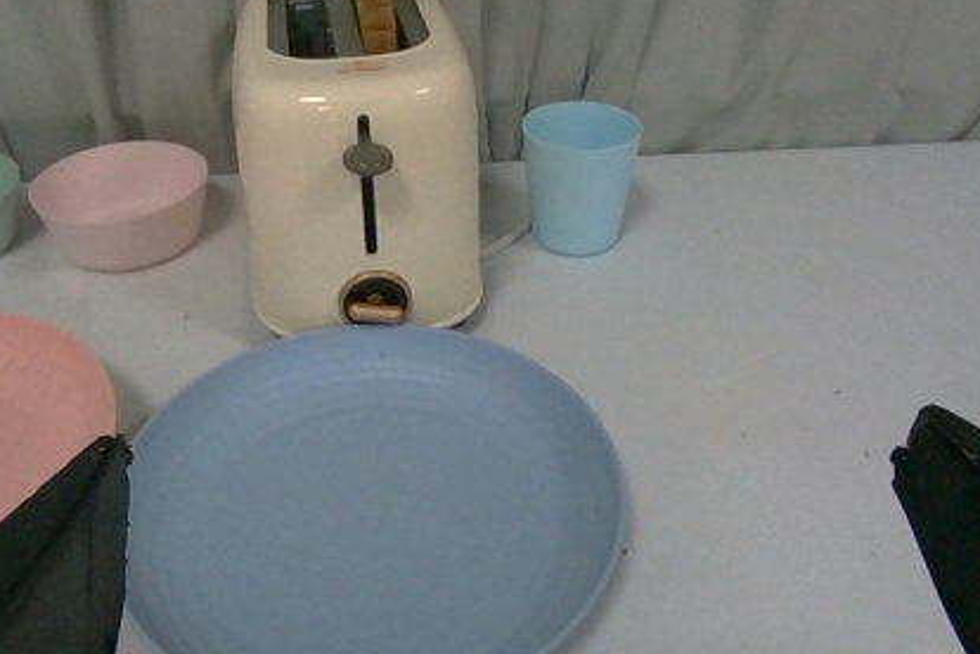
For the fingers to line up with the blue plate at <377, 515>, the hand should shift 0.02 metres left.
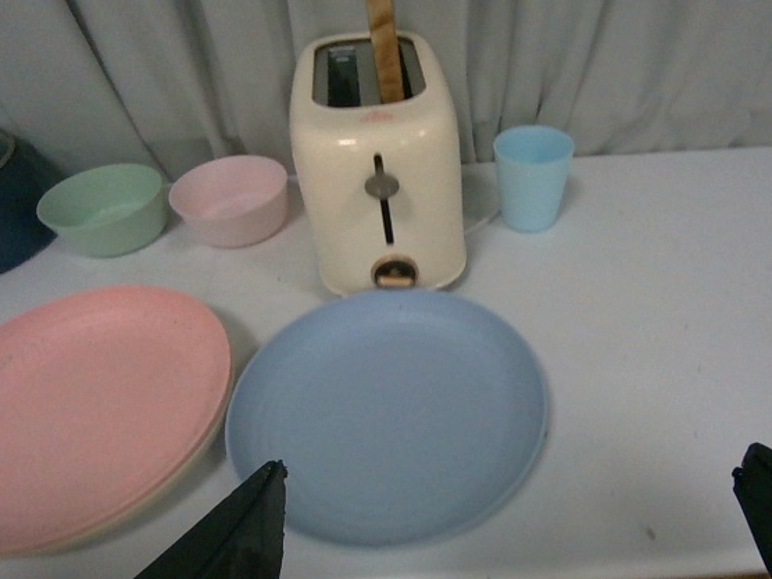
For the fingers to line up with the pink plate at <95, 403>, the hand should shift 0.28 metres left.
